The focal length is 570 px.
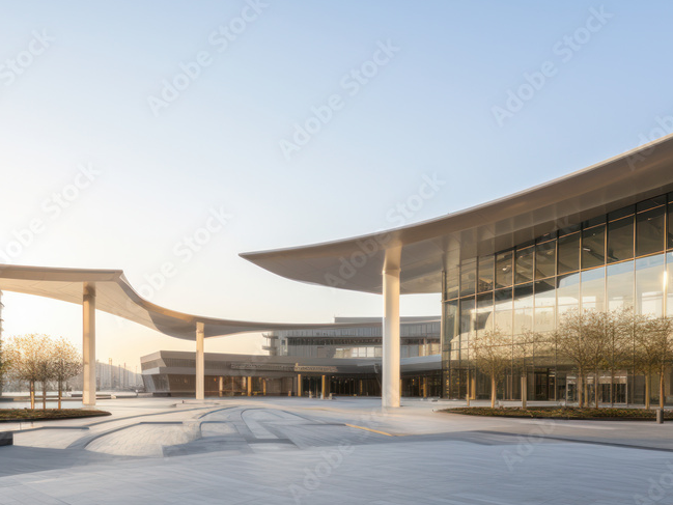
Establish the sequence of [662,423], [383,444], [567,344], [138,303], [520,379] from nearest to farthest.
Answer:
[383,444], [662,423], [567,344], [520,379], [138,303]

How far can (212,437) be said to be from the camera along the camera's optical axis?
1710cm

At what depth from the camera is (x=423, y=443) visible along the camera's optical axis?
51.7 feet

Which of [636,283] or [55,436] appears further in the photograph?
[636,283]

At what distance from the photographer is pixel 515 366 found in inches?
1347

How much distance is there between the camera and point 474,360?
3146 centimetres

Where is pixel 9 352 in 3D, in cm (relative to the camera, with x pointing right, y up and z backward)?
(-1681, -513, -2733)

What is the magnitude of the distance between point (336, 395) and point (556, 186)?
197 ft

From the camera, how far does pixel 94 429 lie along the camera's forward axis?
771 inches

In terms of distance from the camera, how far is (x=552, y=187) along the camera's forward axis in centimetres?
2511

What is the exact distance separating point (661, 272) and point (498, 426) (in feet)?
38.0

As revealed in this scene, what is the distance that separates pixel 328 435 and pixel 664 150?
15620 millimetres

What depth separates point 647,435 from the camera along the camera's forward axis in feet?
59.1

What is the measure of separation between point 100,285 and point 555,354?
28.0 m

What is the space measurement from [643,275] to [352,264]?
16.4 m

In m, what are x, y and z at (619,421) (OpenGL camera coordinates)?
(11.09, -6.73, -23.92)

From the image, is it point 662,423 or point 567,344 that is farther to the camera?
point 567,344

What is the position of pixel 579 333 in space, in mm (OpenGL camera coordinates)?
(10663, -3629, -26731)

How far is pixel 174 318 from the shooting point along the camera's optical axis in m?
55.2

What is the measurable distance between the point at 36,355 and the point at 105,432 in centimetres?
1215

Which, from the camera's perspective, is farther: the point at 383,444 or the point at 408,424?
the point at 408,424

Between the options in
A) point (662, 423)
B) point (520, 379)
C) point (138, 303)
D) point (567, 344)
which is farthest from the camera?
point (138, 303)

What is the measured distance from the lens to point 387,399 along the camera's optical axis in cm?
3527
